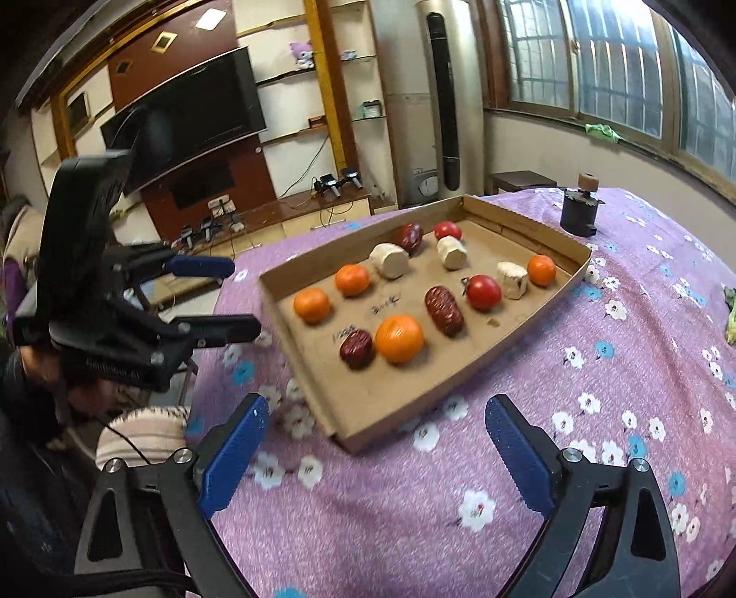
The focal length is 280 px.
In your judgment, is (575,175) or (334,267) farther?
(575,175)

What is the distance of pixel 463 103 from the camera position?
1.397 m

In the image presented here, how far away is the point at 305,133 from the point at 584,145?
1795 mm

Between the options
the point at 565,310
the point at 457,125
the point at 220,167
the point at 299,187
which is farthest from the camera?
the point at 299,187

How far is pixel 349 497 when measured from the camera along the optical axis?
0.480 feet

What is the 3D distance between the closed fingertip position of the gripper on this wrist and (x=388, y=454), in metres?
0.063

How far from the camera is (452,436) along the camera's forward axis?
16.8 cm

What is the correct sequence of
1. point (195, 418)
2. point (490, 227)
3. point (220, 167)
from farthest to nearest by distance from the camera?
point (220, 167), point (490, 227), point (195, 418)

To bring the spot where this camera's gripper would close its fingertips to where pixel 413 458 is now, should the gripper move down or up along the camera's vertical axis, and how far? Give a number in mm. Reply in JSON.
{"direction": "down", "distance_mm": 53}

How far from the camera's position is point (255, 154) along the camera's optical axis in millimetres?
1658

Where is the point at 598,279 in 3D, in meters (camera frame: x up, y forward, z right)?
(0.042, 0.243, 0.249)

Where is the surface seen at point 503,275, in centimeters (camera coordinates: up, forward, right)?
(3.8, 24.4, 12.0)

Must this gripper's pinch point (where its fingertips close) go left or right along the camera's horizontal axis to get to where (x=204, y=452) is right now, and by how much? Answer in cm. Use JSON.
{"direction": "left", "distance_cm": 5.4}

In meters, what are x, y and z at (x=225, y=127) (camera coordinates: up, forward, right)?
(1.261, 1.373, -0.996)

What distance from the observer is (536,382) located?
184 mm

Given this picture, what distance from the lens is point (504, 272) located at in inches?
9.62

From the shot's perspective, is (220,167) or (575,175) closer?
(575,175)

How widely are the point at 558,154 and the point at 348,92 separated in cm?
143.0

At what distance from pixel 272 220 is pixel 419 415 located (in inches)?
70.46

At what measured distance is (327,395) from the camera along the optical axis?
205 millimetres

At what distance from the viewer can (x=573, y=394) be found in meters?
0.170

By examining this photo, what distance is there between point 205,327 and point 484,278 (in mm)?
215

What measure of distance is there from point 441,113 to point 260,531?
2.060 metres

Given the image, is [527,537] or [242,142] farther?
[242,142]

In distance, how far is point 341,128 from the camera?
164.6 cm

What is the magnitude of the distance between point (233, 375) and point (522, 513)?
24.4 centimetres

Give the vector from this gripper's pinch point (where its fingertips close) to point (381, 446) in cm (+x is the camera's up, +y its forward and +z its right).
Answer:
(-4.7, 4.1, 0.3)
